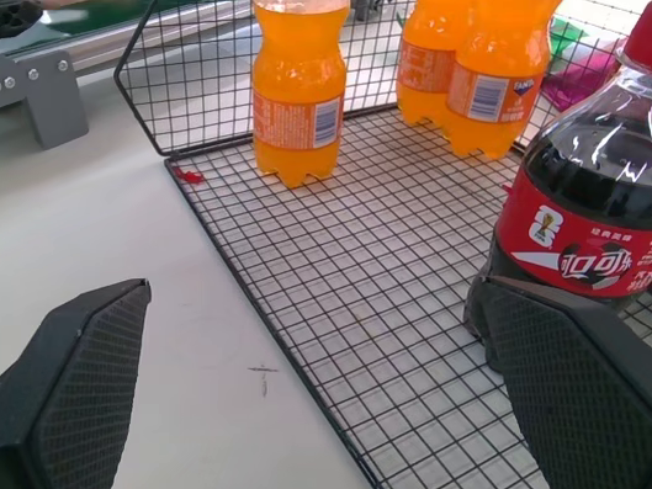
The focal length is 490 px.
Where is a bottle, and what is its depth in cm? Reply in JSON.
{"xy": [300, 6], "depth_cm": 27.5}
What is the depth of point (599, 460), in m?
0.07
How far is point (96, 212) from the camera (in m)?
0.32
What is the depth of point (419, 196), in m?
0.34
